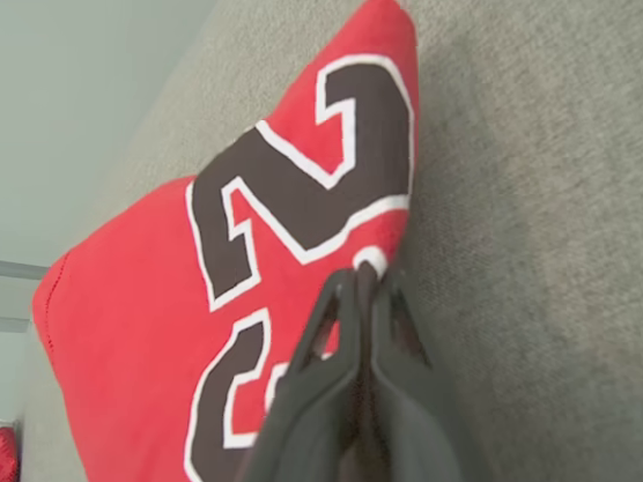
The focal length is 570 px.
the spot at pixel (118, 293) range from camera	8.5 in
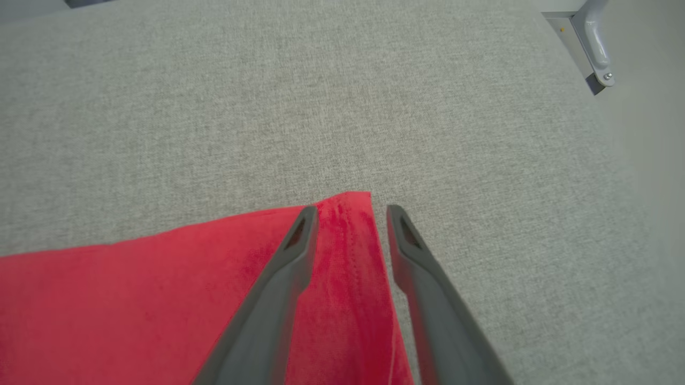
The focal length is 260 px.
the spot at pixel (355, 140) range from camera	5.6 in
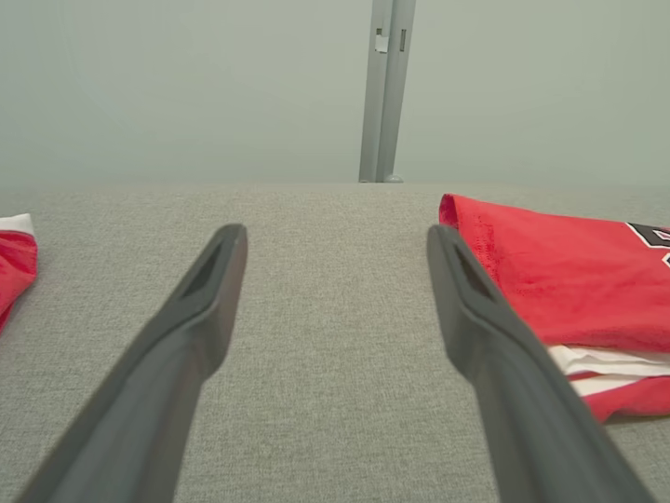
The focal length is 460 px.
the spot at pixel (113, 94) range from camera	28.0 in
